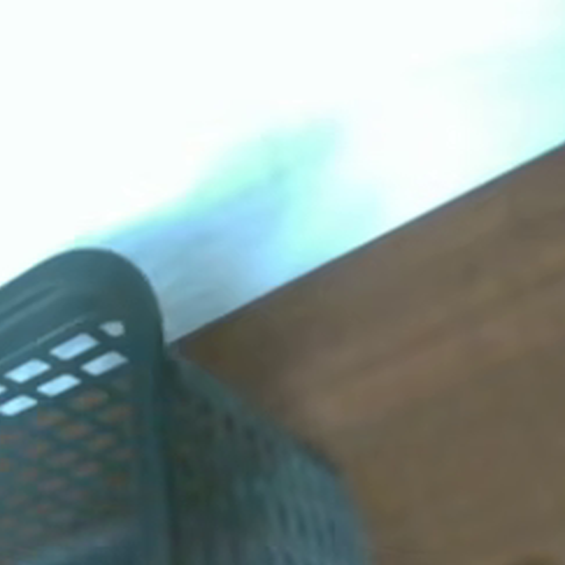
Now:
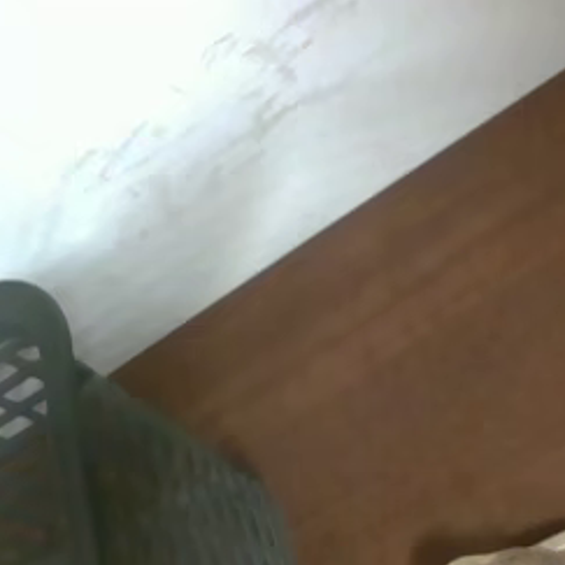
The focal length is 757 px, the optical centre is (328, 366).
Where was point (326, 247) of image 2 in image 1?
[438, 226]
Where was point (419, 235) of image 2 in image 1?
[547, 227]
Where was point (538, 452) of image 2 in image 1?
out of view
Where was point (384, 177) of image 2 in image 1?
[514, 156]
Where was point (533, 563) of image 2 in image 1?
out of view
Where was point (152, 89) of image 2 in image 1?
[274, 36]
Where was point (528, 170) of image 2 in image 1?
out of view
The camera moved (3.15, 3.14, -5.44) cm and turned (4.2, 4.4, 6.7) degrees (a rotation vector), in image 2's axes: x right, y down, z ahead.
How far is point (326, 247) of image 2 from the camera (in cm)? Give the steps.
Match in image 1: (438, 226)
Lens distortion: small
Corrected for the turn = (438, 226) rotated by (-4.2, -4.4, -6.7) degrees = (365, 275)
Shift in x = 365 − 326 = 39 px
Pixels from centre = 365 − 328 = 37 px
Depth = (focal length × move right − pixels from centre × move ahead) ÷ shift = (757 × 3.15 − 37 × (-5.44)) ÷ 39 = (2384.55 − (-201.28)) ÷ 39 = 2585.83 ÷ 39 = 66.3 cm
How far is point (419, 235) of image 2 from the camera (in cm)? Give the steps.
Match in image 1: (547, 227)
Lens distortion: small
Corrected for the turn = (547, 227) rotated by (-4.2, -4.4, -6.7) degrees = (469, 265)
Shift in x = 469 − 419 = 50 px
Pixels from centre = 469 − 328 = 141 px
Depth = (focal length × move right − pixels from centre × move ahead) ÷ shift = (757 × 3.15 − 141 × (-5.44)) ÷ 50 = (2384.55 − (-767.04)) ÷ 50 = 3151.59 ÷ 50 = 63.0 cm
